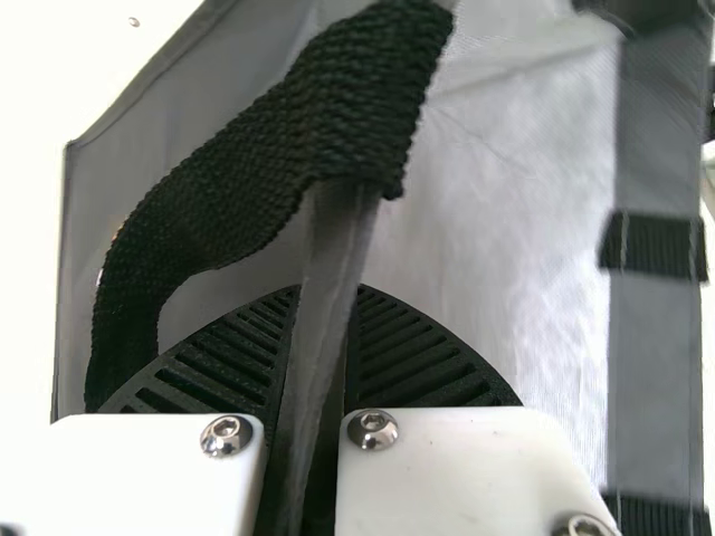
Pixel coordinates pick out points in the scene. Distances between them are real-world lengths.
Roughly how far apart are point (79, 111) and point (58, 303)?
0.225 m

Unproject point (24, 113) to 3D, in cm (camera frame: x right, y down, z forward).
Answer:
(-35.4, -16.3, 46.0)

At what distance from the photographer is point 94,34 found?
531 millimetres

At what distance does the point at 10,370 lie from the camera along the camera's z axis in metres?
0.397

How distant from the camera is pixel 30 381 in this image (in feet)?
1.325

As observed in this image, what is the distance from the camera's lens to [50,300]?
1.408 ft

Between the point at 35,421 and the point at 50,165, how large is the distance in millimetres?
260

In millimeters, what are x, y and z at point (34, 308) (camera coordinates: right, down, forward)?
(-314, 40, 421)

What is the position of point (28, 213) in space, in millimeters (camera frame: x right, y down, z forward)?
(-334, -54, 439)

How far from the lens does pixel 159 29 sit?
582 mm

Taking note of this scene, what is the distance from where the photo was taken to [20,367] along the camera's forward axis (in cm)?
40.2

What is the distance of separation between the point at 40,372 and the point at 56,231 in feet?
0.463

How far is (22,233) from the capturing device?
1.416 feet

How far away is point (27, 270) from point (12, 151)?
12.7cm

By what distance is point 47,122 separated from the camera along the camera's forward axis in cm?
47.2

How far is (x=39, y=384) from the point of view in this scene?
40.7 cm
